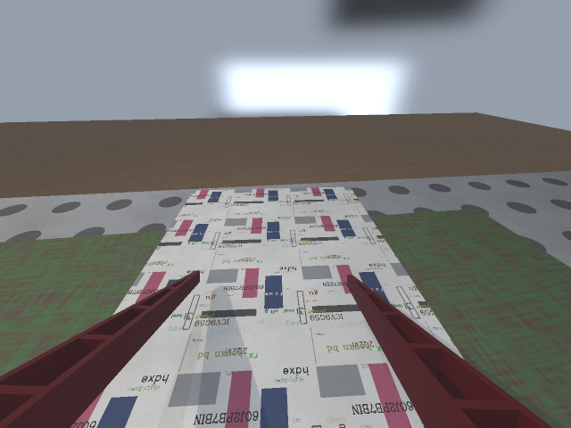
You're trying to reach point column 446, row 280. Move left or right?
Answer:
Right.
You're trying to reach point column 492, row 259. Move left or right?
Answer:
Right.
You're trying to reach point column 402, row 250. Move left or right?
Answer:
Right.
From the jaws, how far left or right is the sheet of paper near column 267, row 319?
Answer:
0.3 cm left.
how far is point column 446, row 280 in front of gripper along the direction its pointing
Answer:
~1.8 cm.
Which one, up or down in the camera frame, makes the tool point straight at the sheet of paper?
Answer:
Down.
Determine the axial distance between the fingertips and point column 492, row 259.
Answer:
~3.8 cm.
